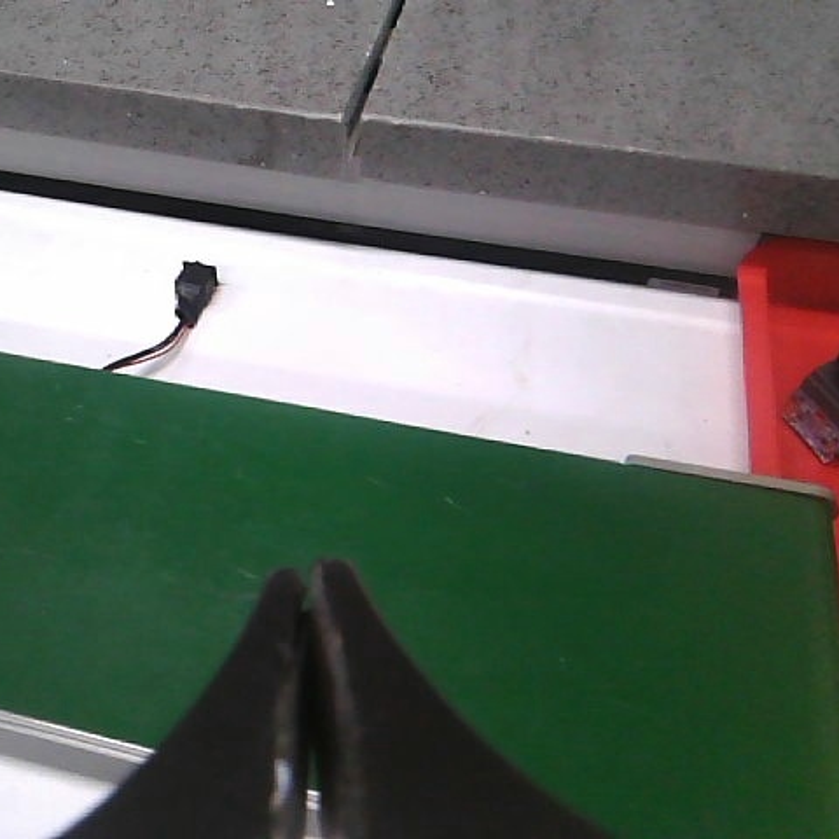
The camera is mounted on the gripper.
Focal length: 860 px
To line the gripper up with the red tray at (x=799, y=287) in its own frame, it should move 10.1 inches to the right and 1.4 inches down.
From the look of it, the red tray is 18.1 inches from the camera.
